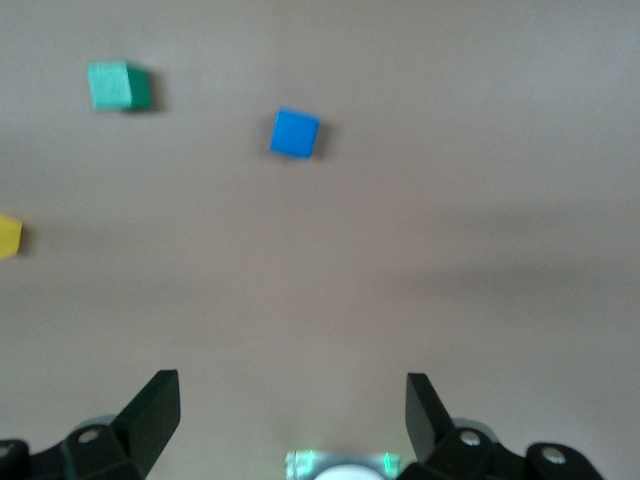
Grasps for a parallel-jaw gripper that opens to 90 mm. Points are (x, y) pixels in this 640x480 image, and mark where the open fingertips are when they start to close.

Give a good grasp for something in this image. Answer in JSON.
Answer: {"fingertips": [[269, 126], [324, 141]]}

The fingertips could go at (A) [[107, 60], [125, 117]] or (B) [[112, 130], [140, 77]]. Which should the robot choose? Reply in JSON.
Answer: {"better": "A", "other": "finger_hits_object"}

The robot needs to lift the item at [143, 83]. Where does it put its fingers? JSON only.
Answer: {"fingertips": [[120, 124], [128, 50]]}

